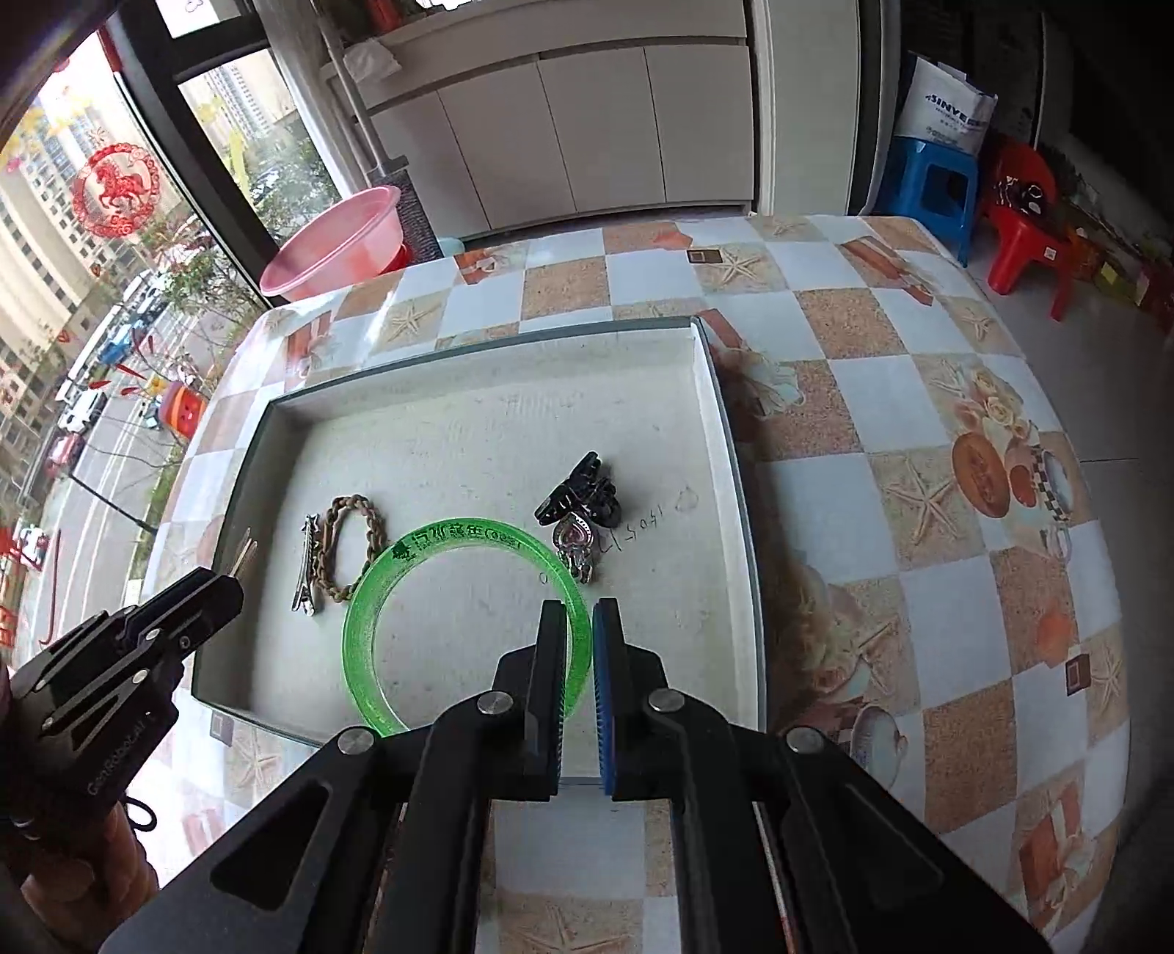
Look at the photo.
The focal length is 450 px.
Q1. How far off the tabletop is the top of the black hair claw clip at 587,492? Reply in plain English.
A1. It reaches 0.8 inches.

